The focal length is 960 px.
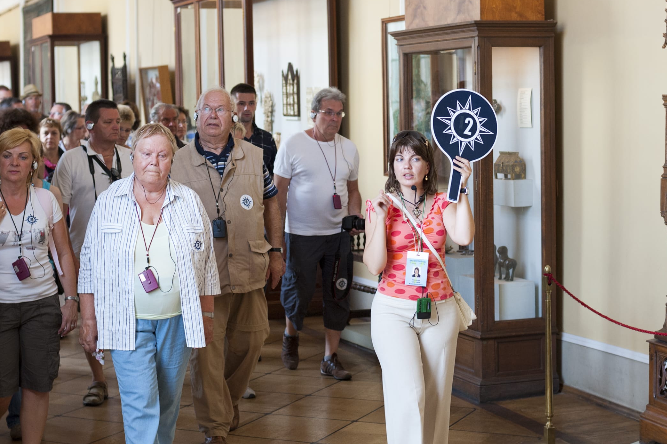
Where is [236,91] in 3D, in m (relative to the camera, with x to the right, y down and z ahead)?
(-0.72, -0.97, 7.14)

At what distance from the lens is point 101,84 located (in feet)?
51.7

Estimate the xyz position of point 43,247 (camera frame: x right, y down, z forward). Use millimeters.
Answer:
(-1447, 126, 4811)

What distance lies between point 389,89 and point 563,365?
9.59 feet

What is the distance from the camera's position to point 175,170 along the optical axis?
5209 millimetres

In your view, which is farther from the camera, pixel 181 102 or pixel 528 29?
pixel 181 102

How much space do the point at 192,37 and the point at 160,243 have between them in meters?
6.42

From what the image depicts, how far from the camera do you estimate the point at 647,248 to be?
18.8ft

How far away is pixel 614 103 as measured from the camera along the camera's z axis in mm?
5897

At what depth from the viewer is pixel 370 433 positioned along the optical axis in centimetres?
558

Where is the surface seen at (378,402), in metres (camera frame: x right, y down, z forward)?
(0.29, 1.17, 6.23)

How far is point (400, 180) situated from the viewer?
4309mm

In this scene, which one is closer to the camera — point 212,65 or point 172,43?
point 212,65

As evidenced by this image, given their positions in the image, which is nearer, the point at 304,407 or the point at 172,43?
the point at 304,407

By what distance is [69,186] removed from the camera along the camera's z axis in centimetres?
586

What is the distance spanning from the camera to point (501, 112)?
6297 mm

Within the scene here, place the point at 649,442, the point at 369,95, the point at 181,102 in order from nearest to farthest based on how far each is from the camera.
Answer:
1. the point at 649,442
2. the point at 369,95
3. the point at 181,102

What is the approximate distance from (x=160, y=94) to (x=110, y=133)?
718cm

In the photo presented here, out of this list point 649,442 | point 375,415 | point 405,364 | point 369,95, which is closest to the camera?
point 405,364

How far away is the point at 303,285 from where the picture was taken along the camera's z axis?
6.98 metres

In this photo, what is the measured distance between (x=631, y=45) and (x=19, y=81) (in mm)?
18161

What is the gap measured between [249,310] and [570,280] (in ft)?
7.50

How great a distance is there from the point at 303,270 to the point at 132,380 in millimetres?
2763
